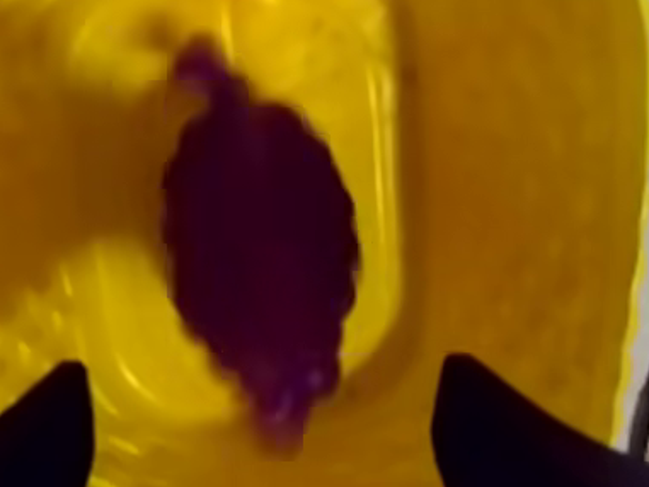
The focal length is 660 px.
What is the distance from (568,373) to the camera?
17.8 centimetres

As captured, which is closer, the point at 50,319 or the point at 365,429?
the point at 50,319

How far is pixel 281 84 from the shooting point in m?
0.237

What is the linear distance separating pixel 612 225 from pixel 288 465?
6.56 inches

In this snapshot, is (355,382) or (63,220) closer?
(63,220)

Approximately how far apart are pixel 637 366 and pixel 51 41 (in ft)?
0.955

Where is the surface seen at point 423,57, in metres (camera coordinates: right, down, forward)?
(0.037, -0.068, 0.233)

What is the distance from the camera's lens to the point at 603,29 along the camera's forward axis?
14.2cm

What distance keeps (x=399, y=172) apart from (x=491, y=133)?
0.051 m

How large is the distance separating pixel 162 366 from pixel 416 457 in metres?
0.111

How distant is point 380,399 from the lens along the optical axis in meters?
0.273

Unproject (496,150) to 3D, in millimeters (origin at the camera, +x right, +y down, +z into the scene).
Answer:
(56, -29, 206)

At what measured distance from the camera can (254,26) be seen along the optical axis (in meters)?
0.229

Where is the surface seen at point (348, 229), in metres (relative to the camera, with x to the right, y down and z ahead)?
(0.008, -0.005, 0.223)

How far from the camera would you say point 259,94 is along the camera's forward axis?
0.237 m

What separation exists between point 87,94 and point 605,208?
0.181 meters

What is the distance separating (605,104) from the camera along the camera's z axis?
14.9 centimetres

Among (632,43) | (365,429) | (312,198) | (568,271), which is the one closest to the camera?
(632,43)

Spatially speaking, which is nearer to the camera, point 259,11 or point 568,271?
point 568,271

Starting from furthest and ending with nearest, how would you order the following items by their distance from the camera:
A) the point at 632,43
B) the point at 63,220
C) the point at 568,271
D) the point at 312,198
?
the point at 63,220, the point at 312,198, the point at 568,271, the point at 632,43

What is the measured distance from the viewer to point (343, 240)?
0.221 metres

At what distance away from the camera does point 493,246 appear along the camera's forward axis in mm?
216

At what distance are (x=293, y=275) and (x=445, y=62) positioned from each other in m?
0.090
